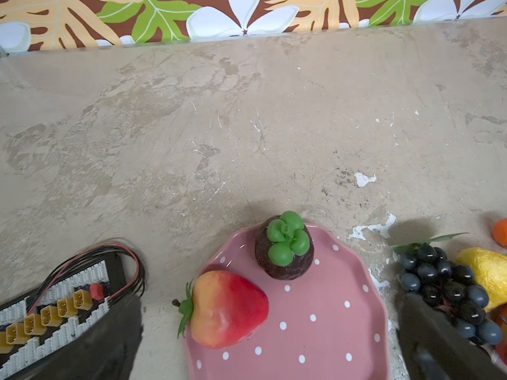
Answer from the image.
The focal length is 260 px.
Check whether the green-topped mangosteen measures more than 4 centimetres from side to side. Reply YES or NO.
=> YES
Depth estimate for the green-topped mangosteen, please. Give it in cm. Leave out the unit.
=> 24.0
